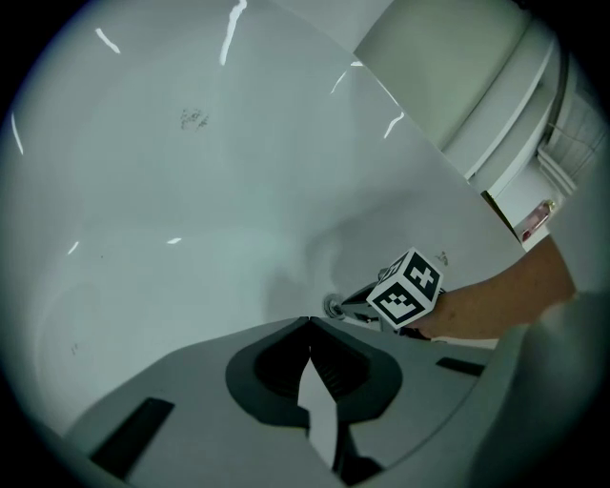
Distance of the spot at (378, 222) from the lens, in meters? 0.396 m.
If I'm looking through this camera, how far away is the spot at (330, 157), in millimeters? 326 mm.
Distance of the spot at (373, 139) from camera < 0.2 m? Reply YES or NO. NO.
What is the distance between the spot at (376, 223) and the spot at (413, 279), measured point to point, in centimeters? 27.4 cm.
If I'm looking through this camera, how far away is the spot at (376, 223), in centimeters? 39.7 cm.
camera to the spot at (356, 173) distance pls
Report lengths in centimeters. 35.2 cm.
